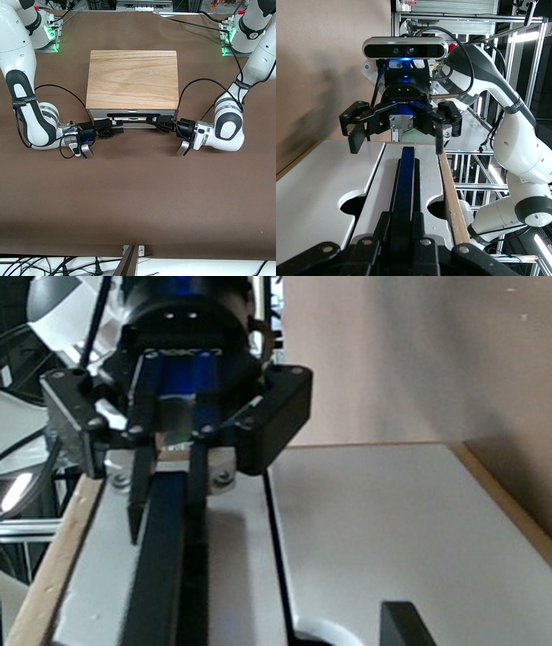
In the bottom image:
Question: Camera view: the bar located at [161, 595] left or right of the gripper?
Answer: Left!

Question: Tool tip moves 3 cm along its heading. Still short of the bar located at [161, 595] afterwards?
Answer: no

